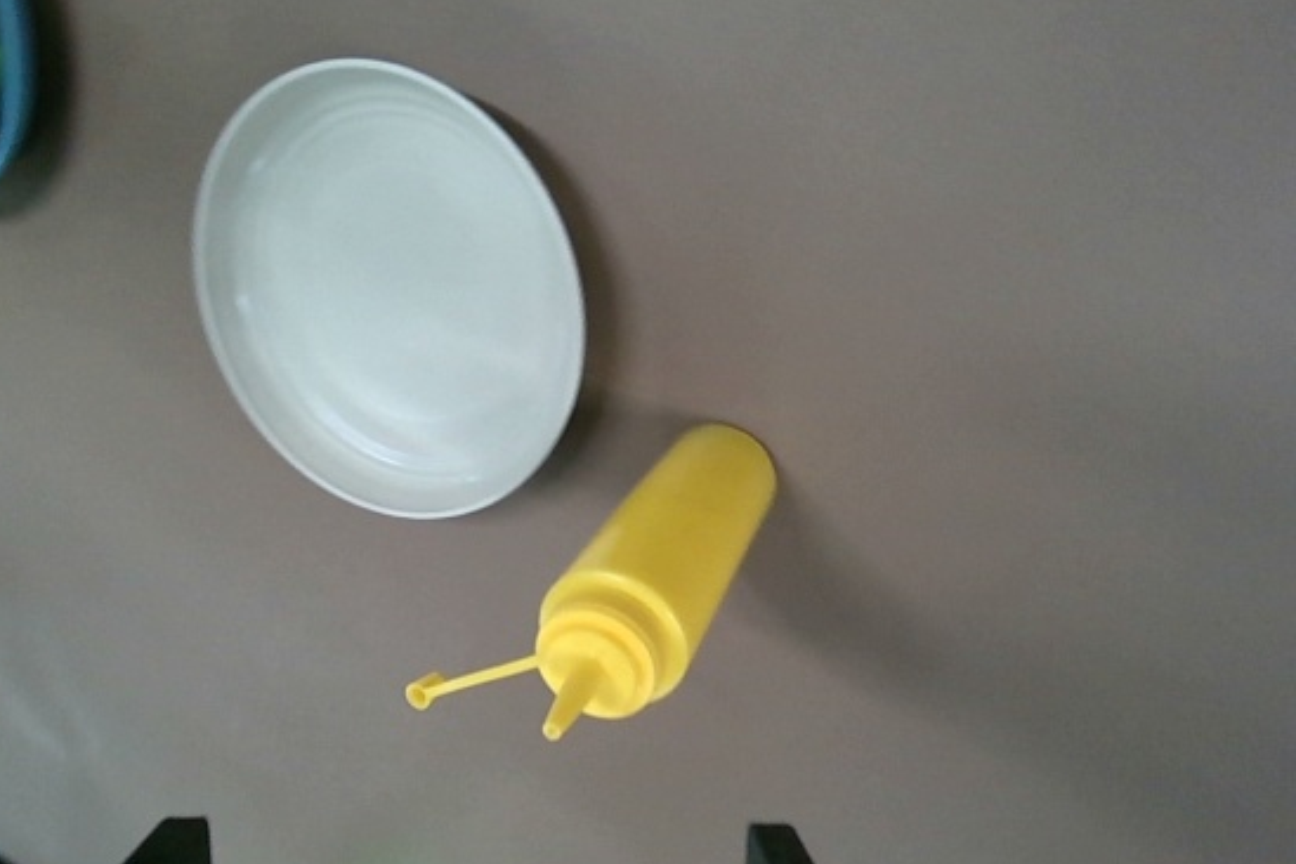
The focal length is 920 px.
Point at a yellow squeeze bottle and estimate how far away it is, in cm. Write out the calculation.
Position in the image: (626, 614)
Opposite edges: (575, 563), (680, 678)
Span in the image = √((680 − 575)² + (678 − 563)²) = 156 px
Physical span ≈ 4.6 cm
Distance = focal length × physical span / span in the image = 920 × 4.6 / 156 = 27.1 cm
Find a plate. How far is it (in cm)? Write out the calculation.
Position in the image: (390, 289)
Opposite edges: (282, 76), (494, 500)
Span in the image = √((494 − 282)² + (500 − 76)²) = 474 px
Physical span ≈ 19.7 cm
Distance = focal length × physical span / span in the image = 920 × 19.7 / 474 = 38.2 cm
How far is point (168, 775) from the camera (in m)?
0.676
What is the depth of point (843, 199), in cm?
32.4
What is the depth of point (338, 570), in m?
0.512
